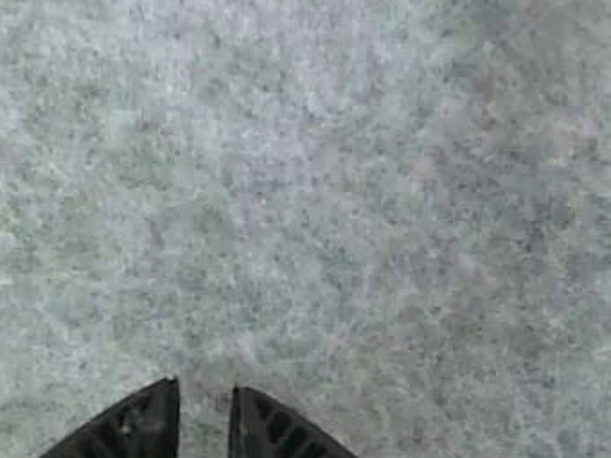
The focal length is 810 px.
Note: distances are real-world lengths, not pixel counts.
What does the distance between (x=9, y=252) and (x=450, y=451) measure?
3.19 inches

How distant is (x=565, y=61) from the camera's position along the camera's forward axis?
0.493 ft

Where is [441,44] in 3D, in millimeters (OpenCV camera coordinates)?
(24, -32, 146)

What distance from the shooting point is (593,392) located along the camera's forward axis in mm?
144

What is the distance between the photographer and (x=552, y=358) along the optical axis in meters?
0.14

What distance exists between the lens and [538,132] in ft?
0.48

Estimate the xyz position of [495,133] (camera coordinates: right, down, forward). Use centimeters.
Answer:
(3.3, -1.7, 14.6)

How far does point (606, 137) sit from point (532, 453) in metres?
0.06

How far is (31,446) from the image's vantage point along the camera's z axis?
126 mm

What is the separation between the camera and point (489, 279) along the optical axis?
143 mm

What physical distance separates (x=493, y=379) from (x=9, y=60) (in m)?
0.10

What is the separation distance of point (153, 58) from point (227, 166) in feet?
0.07

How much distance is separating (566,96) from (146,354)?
0.286ft

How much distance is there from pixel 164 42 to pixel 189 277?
40mm

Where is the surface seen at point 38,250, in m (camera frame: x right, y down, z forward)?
(-0.044, 0.003, 0.130)

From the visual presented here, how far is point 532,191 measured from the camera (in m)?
0.15

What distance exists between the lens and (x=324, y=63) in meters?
0.14

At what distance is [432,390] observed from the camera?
139mm
